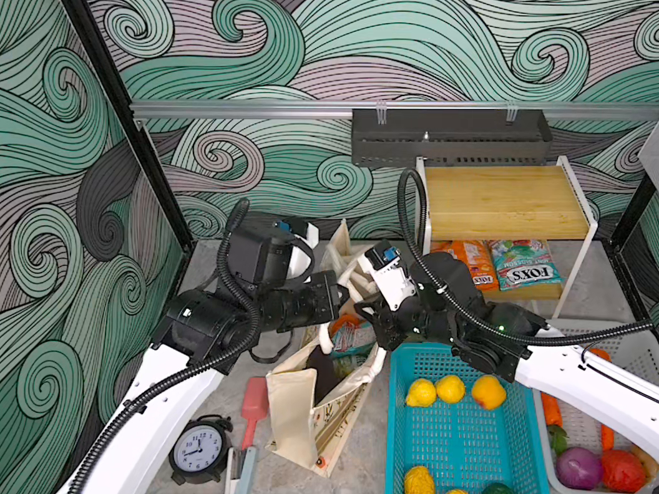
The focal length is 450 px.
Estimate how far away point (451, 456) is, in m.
0.870
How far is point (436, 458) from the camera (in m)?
0.866
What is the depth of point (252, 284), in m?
0.476
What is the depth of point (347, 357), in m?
0.911
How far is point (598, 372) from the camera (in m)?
0.476
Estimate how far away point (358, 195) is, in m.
1.171
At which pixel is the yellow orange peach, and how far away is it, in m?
(488, 392), 0.903 m
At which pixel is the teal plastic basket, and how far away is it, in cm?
(512, 433), 86.3 cm
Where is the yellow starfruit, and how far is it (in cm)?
(420, 492), 77.7 cm
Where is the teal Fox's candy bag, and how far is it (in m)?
(520, 262), 0.930 m
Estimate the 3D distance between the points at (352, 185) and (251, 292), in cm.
71.9
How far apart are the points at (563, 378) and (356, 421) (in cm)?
52.3
